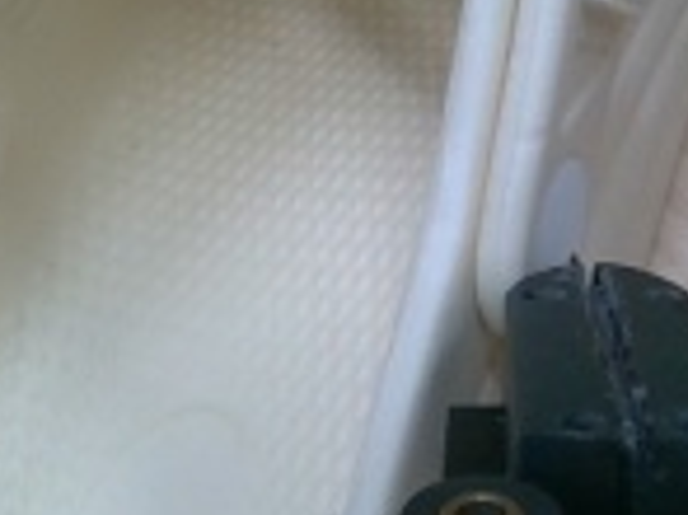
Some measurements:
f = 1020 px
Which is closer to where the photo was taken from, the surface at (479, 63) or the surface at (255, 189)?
the surface at (479, 63)
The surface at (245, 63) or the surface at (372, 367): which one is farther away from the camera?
the surface at (245, 63)
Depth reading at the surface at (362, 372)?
16.6 cm
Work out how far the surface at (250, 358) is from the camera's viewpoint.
17.3 cm
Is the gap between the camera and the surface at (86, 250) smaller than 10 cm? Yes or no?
no
